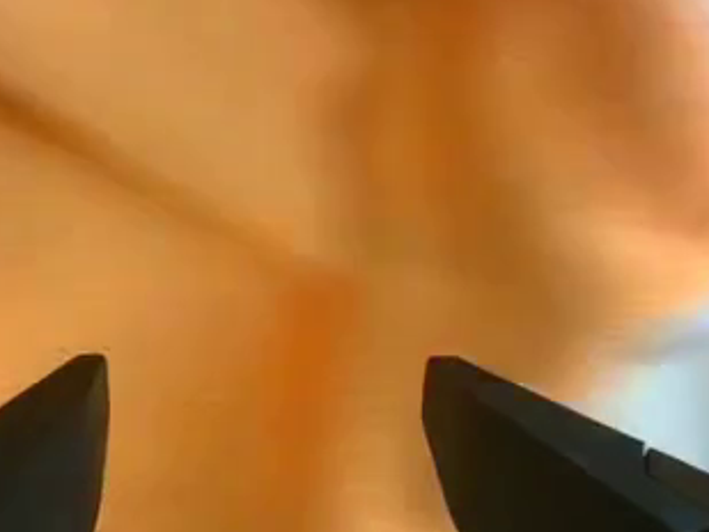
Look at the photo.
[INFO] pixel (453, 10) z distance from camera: 0.183 meters
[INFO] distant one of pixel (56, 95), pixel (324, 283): Pixel (324, 283)
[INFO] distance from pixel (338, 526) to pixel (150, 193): 0.086 meters
